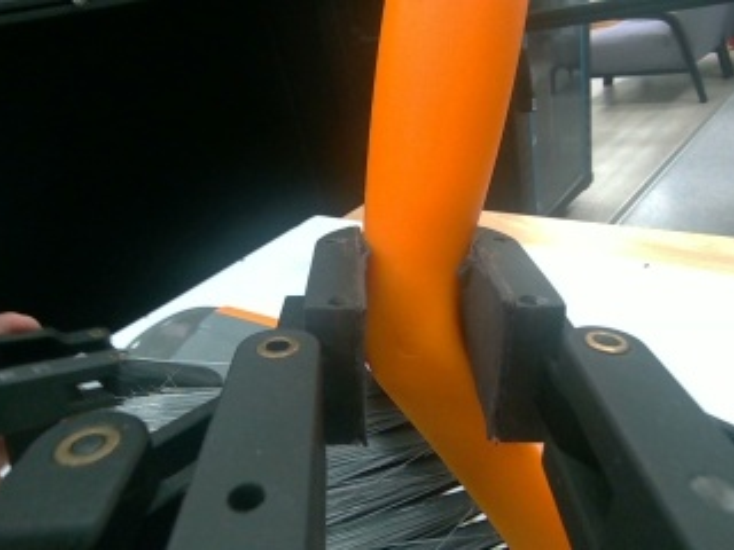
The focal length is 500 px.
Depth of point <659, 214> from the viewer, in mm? The depth is 1825 mm.
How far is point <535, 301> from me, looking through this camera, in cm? It's about 7.6 cm away.
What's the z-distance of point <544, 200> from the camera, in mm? Looks like 1764 mm.
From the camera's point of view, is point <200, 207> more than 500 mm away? yes
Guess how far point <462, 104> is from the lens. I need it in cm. I'd say 8.3 cm.
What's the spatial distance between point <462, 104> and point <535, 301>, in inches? It's about 1.4 in.
